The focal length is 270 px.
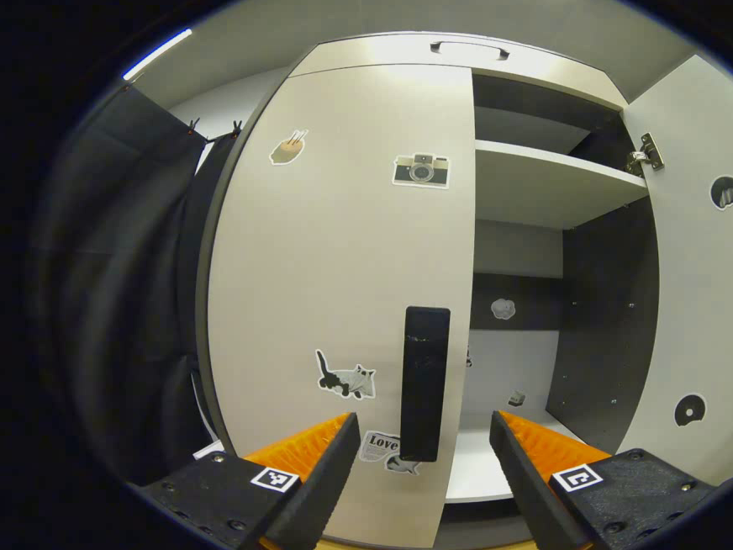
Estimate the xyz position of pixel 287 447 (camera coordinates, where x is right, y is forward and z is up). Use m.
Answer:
(-0.043, 0.097, -0.088)

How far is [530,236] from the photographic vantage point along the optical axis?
482mm

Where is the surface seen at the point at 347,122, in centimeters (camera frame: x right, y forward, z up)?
(-3.1, 24.9, 18.6)

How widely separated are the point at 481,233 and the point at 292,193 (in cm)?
39.5

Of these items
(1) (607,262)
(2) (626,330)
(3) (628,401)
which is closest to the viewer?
(3) (628,401)

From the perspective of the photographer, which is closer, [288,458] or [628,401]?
[288,458]

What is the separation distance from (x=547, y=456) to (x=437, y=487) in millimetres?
206

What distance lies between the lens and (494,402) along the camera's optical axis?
0.477 metres

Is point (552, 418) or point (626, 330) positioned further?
point (552, 418)

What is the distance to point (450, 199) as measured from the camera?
0.218m

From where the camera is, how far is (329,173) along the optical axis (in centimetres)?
24.3

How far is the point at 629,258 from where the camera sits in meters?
0.244

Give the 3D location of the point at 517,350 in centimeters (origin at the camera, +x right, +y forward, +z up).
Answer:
(30.8, 47.5, -18.1)

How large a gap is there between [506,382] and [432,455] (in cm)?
40.9

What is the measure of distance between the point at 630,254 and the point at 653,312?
10.8 cm

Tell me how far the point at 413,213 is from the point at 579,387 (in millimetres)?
463

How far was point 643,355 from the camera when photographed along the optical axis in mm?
188

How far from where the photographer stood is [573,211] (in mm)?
333

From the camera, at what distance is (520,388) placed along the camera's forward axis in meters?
0.468

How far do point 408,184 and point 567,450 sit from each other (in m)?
0.245

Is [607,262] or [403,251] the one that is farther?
[607,262]

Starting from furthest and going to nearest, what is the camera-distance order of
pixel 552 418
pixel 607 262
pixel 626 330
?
pixel 552 418
pixel 607 262
pixel 626 330

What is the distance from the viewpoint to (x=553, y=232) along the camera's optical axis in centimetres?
47.0
